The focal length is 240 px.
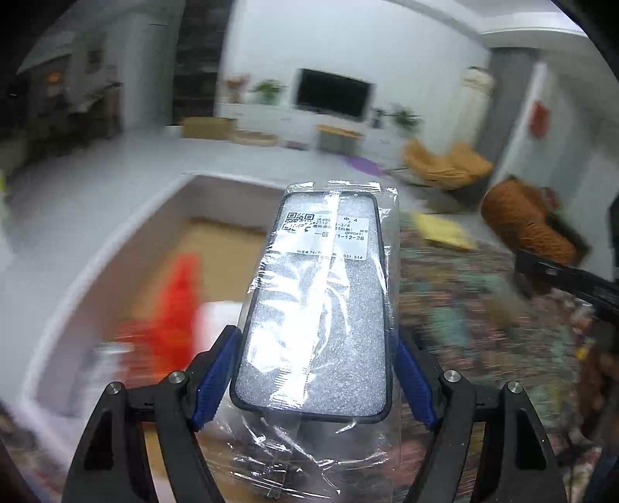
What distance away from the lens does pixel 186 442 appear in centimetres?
4.2

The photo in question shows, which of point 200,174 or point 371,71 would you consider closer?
point 200,174

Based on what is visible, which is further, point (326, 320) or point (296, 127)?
point (296, 127)

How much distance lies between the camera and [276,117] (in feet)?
7.854

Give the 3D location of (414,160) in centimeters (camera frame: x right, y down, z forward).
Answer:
(91.7, -95.4, 187.6)

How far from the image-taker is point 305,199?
172mm

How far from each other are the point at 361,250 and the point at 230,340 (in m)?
0.086

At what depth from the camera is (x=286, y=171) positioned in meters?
2.031

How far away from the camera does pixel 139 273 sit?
301mm

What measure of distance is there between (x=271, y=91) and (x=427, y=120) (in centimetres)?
192.7

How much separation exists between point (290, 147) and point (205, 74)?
1580 mm

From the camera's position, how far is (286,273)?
0.427 feet

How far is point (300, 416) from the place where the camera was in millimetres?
85

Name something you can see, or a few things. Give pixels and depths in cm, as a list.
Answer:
- white bin (127, 248): 26.5 cm

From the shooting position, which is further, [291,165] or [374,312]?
[291,165]

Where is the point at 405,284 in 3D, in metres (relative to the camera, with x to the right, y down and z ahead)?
(0.180, 0.036, 0.442)

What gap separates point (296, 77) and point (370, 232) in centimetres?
298.6

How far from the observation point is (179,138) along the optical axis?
2.313 metres
